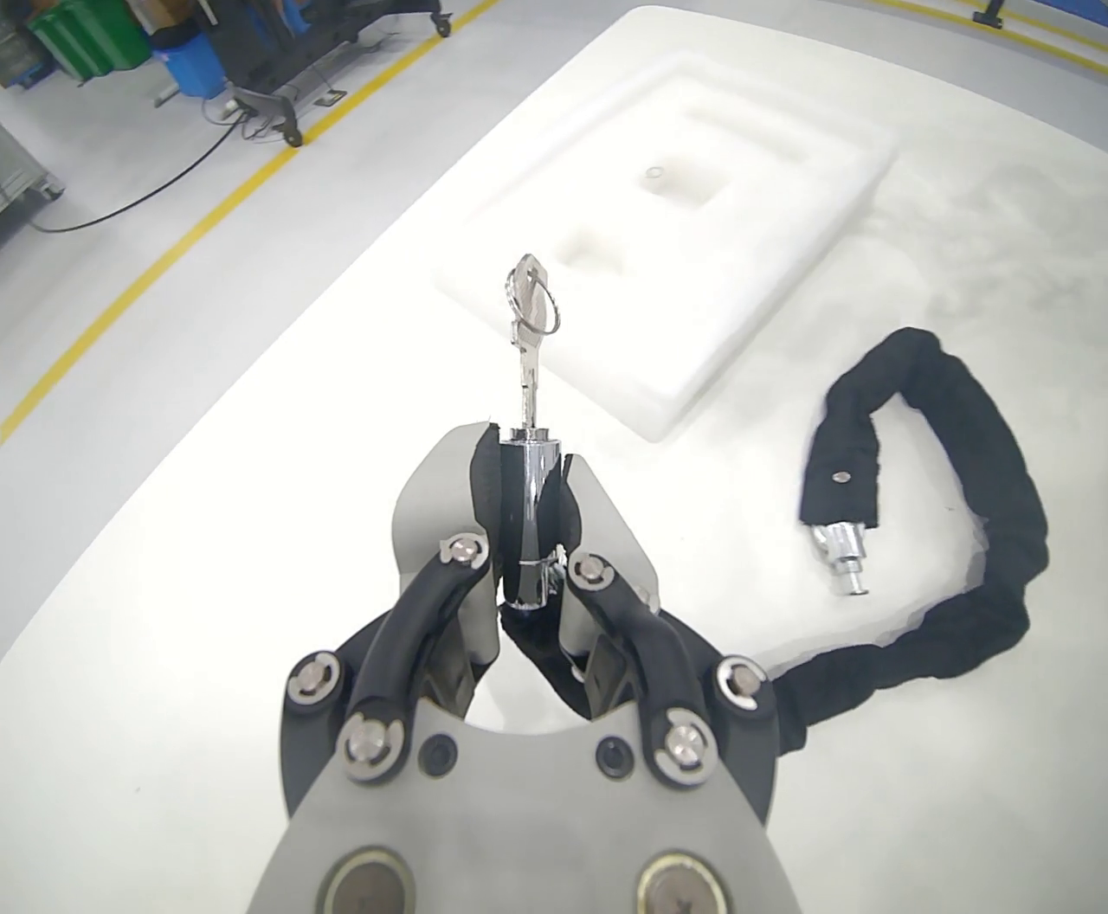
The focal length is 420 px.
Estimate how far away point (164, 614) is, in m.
0.223
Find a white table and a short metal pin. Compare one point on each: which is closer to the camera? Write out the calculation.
White table: pixel (217, 518), depth ≈ 24.3 cm
Short metal pin: pixel (844, 559), depth ≈ 19.6 cm
Depths: 19.6 < 24.3
Answer: short metal pin
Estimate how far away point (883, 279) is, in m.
0.276
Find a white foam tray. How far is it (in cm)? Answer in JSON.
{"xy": [693, 198], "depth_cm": 27.8}
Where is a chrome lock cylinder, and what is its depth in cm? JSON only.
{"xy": [528, 486], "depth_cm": 11.1}
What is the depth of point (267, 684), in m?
0.204
